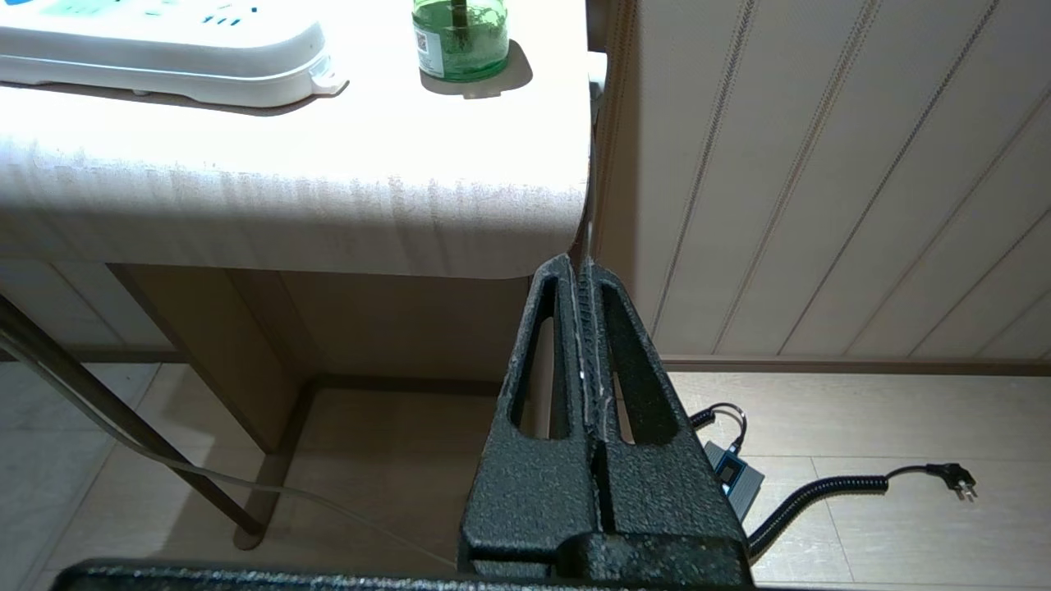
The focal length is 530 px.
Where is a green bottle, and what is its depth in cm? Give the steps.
Pixel: (461, 25)
Endpoints: (416, 41), (507, 41)
Apparent size = 507 - 416 = 91 px
True size ≈ 3.5 cm
Depth = focal length · true size / apparent size = 530 · 3.5 / 91 = 20.4 cm
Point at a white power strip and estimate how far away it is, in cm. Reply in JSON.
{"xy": [227, 52], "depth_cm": 17.8}
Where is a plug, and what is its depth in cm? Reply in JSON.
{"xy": [957, 478], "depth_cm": 82.8}
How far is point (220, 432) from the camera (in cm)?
87.7
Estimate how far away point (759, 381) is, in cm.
95.0
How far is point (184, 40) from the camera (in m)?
0.18
